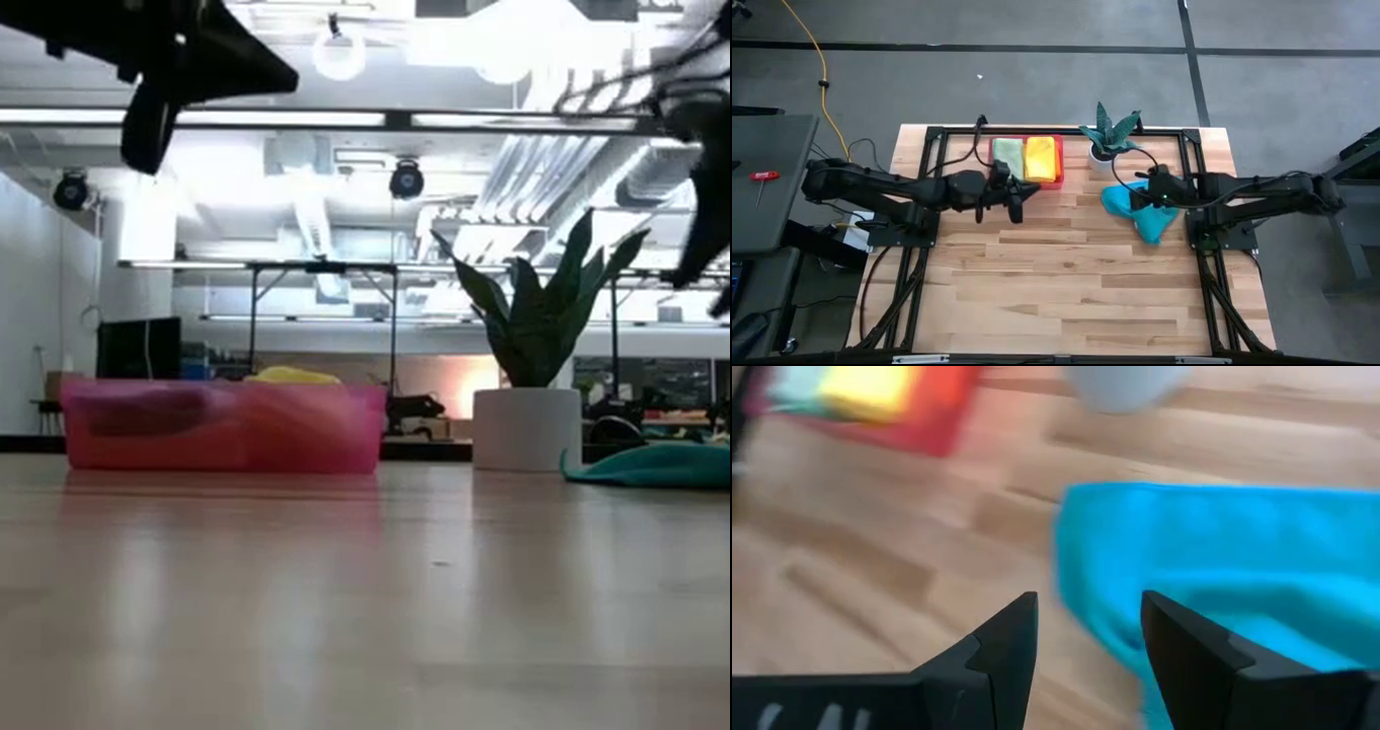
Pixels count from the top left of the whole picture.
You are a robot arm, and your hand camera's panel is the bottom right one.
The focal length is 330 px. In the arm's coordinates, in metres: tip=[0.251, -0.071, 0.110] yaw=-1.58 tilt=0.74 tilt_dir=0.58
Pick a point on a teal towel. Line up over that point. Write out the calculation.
Teal towel: pixel (1238, 558)
Spot straight below the gripper: (1162, 616)
Gap right in the image ~ 0.049 m
Gap up in the image ~ 0.034 m
Image right, in the arm's axes = (cos(yaw), sin(yaw)) = (cos(-1.58), sin(-1.58)) = (-0.009, -1.000)
Image up, in the arm's axes = (-sin(yaw), cos(yaw)) = (1.000, -0.009)
Move = gap right * image right + gap up * image up = 0.049 * (-0.009, -1.000) + 0.034 * (1.000, -0.009) = (0.034, -0.049) m
Target = tip + move = (0.251, -0.071) + (0.034, -0.049) = (0.285, -0.120) m
Distance to move = sqrt(0.034**2 + (-0.049)**2) = 0.060 m
Lined up already (within 0.02 m)? 0.060 >= 0.02, so no
